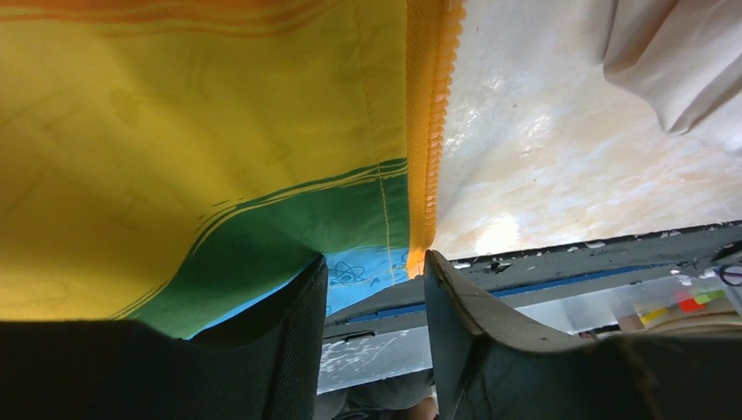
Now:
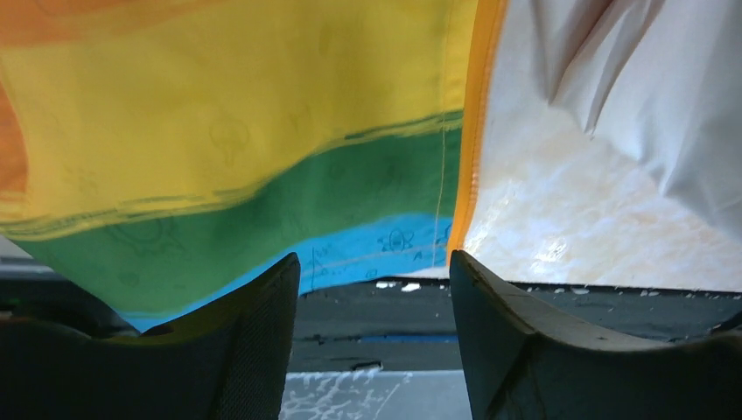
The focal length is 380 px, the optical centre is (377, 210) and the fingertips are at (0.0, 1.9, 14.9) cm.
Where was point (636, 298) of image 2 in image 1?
[655, 240]
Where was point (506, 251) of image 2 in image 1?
[516, 229]
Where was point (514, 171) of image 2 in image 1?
[538, 157]
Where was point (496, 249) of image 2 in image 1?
[504, 230]
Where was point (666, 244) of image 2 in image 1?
[708, 194]
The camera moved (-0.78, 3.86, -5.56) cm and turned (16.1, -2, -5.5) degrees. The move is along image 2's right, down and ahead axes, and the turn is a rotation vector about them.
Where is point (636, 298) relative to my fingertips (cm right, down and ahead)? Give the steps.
Same point in image 1: (655, 240)
Lens distortion: small
Corrected for the turn = (655, 240) rotated by (-16.1, 2, 5.5) degrees = (689, 386)
Disparity in y = 386 − 298 = 88 px
Pixels from centre = 386 − 210 = 176 px
Depth = (focal length × move down − pixels from centre × move ahead) / disparity = (380 × 3.86 − 176 × (-5.56)) / 88 = (1466.8 − (-978.56)) / 88 = 2445.36 / 88 = 27.8 cm
Right of the camera ≈ 19.3 cm
Down from the camera ≈ 6.6 cm
Offset = (right, down, depth) − fingertips = (19.3, 6.6, 27.8) − (0.0, 1.9, 14.9) = (19.3, 4.7, 12.9) cm
Between the fingers? no
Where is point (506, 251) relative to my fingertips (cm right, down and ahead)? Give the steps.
Same point in image 1: (516, 229)
Lens distortion: small
Corrected for the turn = (516, 229) rotated by (-16.1, 2, 5.5) degrees = (532, 357)
Disparity in y = 357 − 251 = 106 px
Pixels from centre = 357 − 210 = 147 px
Depth = (focal length × move down − pixels from centre × move ahead) / disparity = (380 × 3.86 − 147 × (-5.56)) / 106 = (1466.8 − (-817.32)) / 106 = 2284.12 / 106 = 21.5 cm
Right of the camera = (x − centre x) × depth / focal length = (506 − 377) × 21.5 / 380 = 7.3 cm
Down from the camera = (y − centre y) × depth / focal length = (251 − 210) × 21.5 / 380 = 2.3 cm
Offset = (right, down, depth) − fingertips = (7.3, 2.3, 21.5) − (0.0, 1.9, 14.9) = (7.3, 0.4, 6.6) cm
Between the fingers? no
